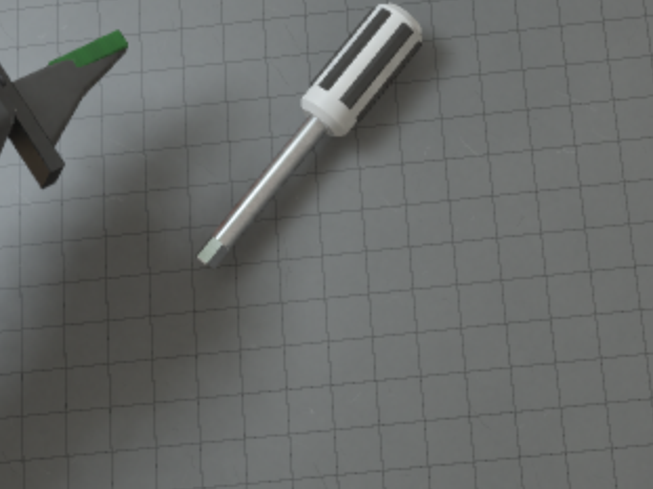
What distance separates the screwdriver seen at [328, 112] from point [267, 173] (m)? approx 0.033 m
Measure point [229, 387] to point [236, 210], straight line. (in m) That's roughly 0.068 m.
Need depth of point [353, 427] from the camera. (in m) Around 0.585 m.
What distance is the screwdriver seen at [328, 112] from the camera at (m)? It's about 0.598 m away.
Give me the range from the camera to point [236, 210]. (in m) Around 0.598 m.
